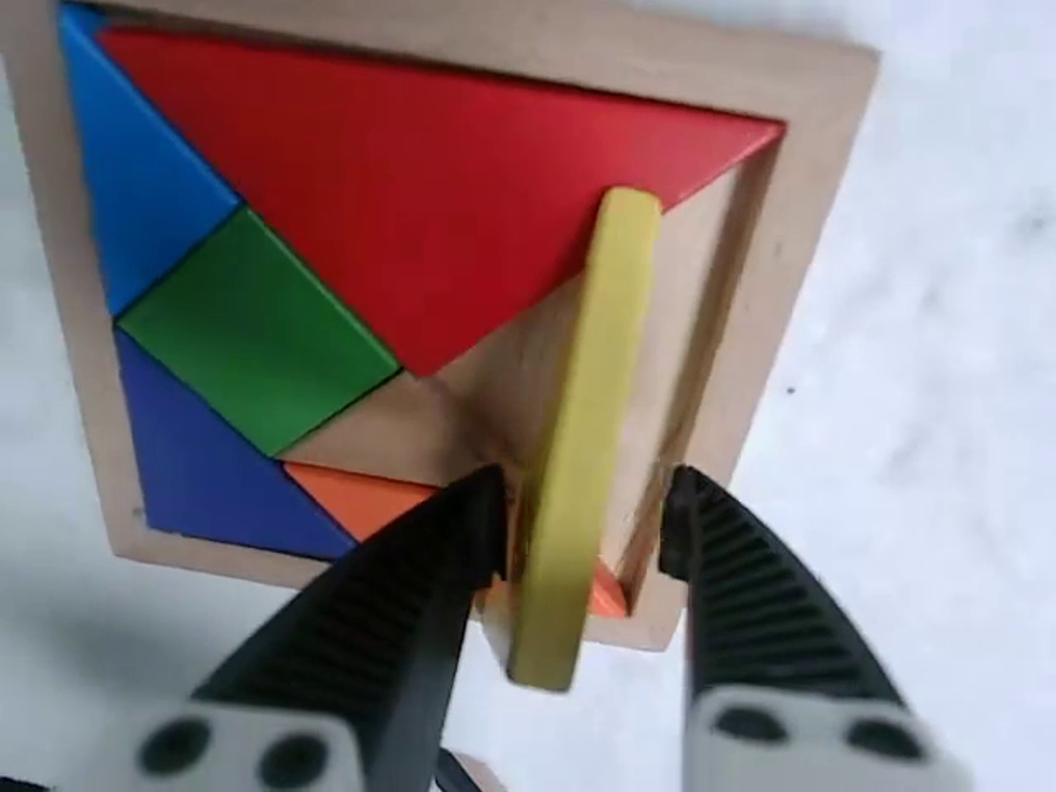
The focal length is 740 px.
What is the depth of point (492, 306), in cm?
11.7
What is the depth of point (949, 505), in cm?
14.1
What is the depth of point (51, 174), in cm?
11.3
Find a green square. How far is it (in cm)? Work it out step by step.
Location: (254, 329)
Edge pixels: (181, 264), (331, 416)
Size in pixels = √((331 − 181)² + (416 − 264)²) = 214 px
True size ≈ 3.4 cm
Distance = focal length × true size ÷ size in pixels = 740 × 3.4 ÷ 214 = 11.8 cm
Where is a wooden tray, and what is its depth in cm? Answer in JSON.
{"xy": [817, 198], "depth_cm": 10.7}
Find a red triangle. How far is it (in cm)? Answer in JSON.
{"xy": [429, 182], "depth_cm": 10.8}
